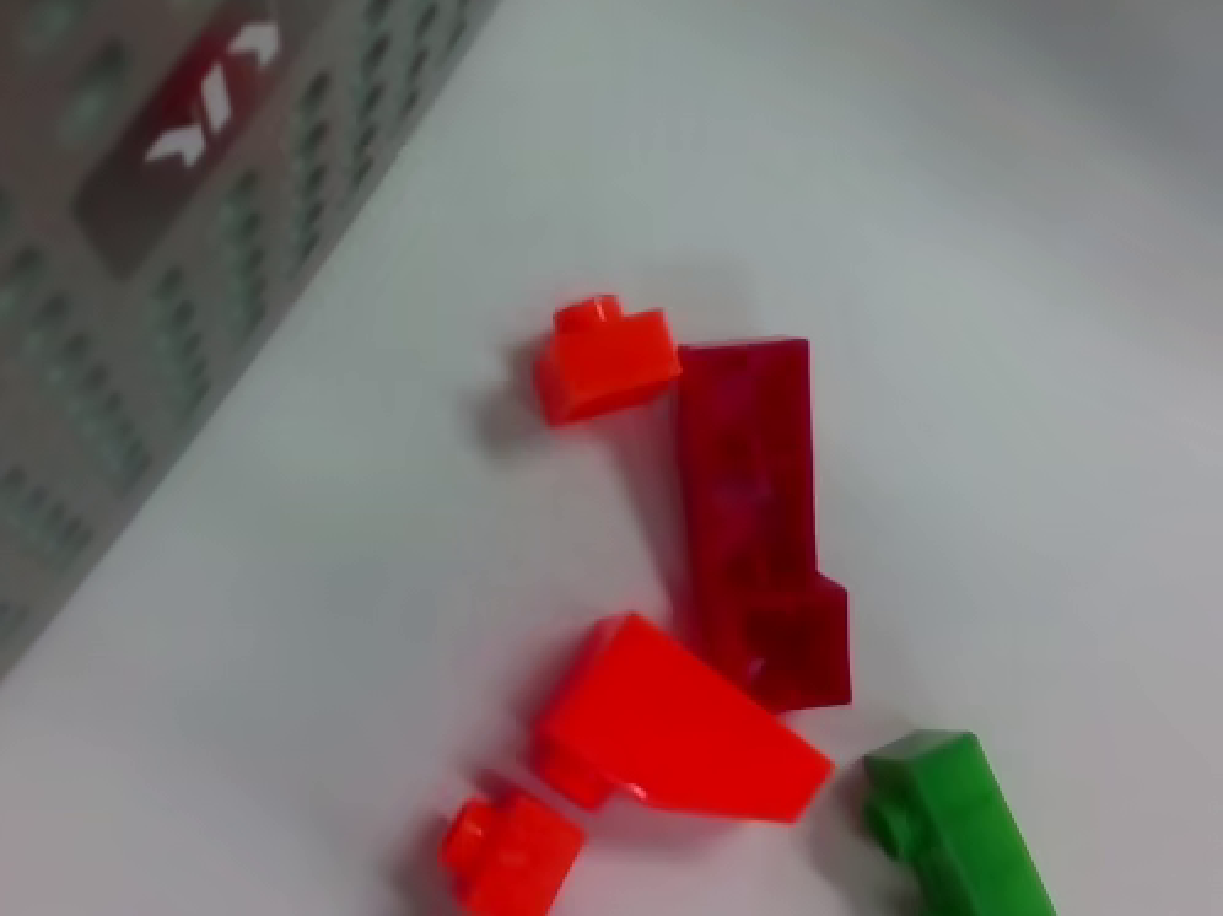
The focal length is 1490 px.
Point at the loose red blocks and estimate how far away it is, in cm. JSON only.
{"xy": [671, 728], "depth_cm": 18.3}
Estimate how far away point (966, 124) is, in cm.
21.3
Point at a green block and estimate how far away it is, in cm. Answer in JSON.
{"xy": [966, 858], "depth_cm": 18.0}
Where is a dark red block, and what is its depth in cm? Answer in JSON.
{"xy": [762, 516], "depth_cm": 19.6}
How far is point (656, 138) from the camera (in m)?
0.209
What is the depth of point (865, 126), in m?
0.212
